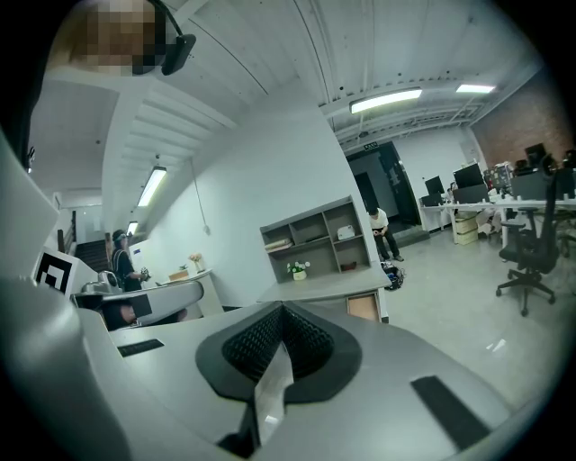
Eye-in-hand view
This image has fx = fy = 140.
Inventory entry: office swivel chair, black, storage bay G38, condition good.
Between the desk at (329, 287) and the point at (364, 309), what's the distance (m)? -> 0.27m
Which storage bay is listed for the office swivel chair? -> The listed storage bay is G38.
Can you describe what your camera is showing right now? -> A wide fisheye view shows an office with a grey shelf unit against a white wall, desks with monitors and a black chair on the right, a few people around, and grey and black gripper parts in the foreground.
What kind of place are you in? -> I am in an indoor office or workspace with white walls and ceiling lights.
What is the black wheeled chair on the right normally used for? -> It is normally used for sitting on while working at a desk.
